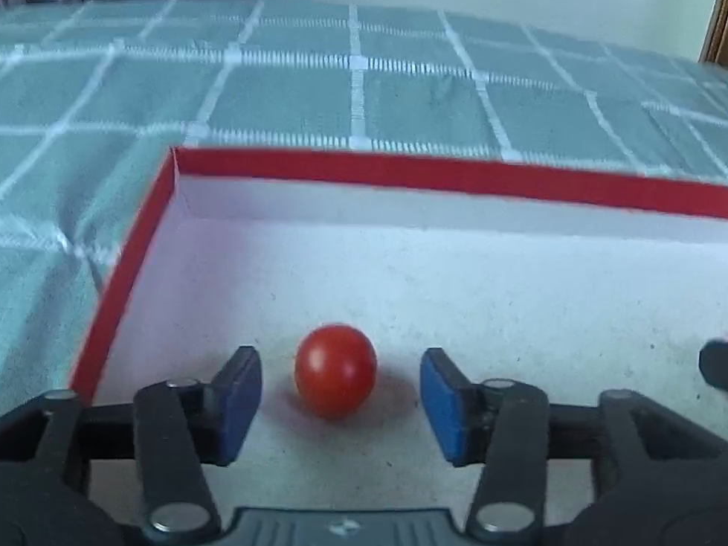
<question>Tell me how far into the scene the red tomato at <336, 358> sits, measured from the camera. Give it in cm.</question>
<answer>15 cm.</answer>
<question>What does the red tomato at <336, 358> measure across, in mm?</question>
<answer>26 mm.</answer>
